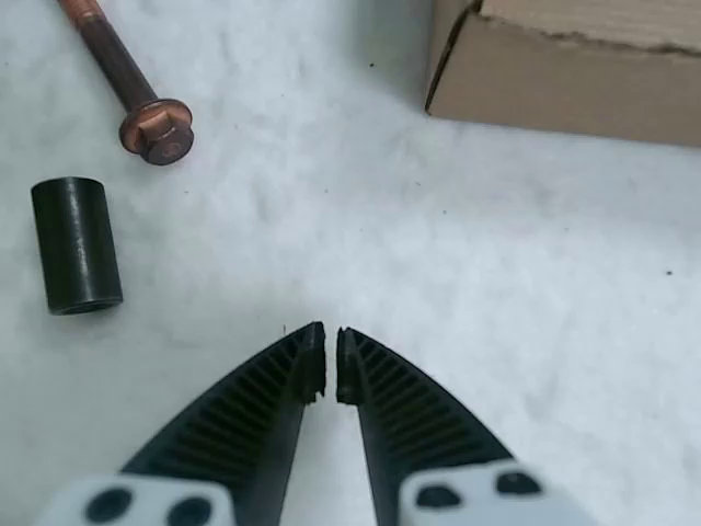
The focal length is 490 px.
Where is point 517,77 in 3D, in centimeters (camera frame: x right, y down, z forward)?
(3.9, -4.6, 12.2)

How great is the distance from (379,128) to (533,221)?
53mm

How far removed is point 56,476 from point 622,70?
0.176 meters

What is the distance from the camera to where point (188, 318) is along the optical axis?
0.461 feet

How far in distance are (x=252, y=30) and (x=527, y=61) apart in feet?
0.270

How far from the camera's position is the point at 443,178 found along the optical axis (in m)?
0.146

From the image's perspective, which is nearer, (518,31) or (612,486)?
(518,31)

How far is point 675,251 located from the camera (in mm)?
143

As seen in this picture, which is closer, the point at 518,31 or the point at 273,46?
the point at 518,31

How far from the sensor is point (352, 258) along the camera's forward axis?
0.471 feet

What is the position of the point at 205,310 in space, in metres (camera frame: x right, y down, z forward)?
(-0.044, 0.014, 0.141)

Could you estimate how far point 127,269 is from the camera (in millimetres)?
142

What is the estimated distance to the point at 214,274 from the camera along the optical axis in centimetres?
14.2

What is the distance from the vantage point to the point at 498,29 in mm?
104

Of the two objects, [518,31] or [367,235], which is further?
[367,235]

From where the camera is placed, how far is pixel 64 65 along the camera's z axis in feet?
0.484

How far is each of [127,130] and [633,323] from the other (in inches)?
5.88

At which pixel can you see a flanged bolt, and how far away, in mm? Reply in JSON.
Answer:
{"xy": [157, 130], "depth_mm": 131}
